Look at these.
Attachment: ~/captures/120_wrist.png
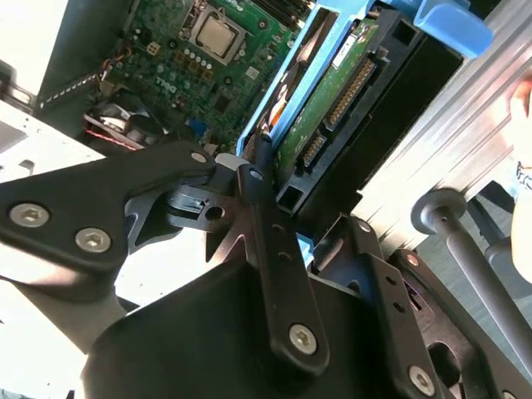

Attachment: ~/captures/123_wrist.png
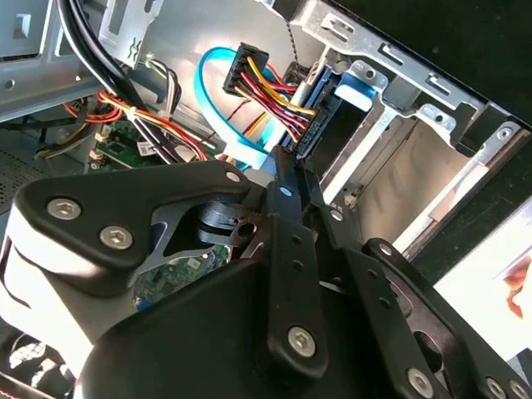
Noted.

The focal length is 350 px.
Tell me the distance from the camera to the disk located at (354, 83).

147 mm

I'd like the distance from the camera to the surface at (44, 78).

225 mm

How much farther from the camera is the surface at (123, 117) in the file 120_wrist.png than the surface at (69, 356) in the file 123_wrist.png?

280 mm

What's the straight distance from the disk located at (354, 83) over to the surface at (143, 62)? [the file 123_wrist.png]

201 mm

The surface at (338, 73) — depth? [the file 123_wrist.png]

149 mm

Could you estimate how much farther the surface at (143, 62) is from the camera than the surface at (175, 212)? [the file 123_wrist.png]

185 mm

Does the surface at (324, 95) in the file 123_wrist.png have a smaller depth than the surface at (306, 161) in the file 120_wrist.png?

no

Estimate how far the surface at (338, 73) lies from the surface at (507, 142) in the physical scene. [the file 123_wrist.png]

74 mm

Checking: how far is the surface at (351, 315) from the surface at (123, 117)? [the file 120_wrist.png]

325 mm

